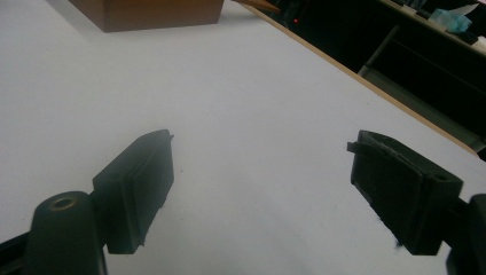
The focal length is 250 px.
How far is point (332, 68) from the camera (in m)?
0.453
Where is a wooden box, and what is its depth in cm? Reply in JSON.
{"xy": [118, 15], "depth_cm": 27.8}
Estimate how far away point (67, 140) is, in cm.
17.1
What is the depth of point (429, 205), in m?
0.065
